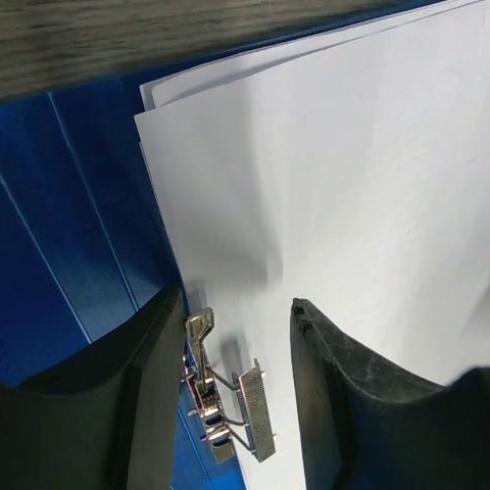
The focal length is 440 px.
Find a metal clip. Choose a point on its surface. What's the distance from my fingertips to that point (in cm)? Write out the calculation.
Where the fingertips would meet: at (239, 300), depth ≈ 14.9 cm
Metal clip: at (247, 383), depth ≈ 18.1 cm
Ahead = object depth - fingertip depth = 18.1 - 14.9 = 3.2 cm
Right of the fingertips ≈ 0.3 cm
Down from the fingertips ≈ 3.8 cm
Straight-line distance = √(ahead² + right² + down²) = √(3.2² + 0.3² + 3.8²) = 5.0 cm
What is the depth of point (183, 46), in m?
0.111
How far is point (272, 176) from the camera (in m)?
0.143
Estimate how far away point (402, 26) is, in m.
0.134
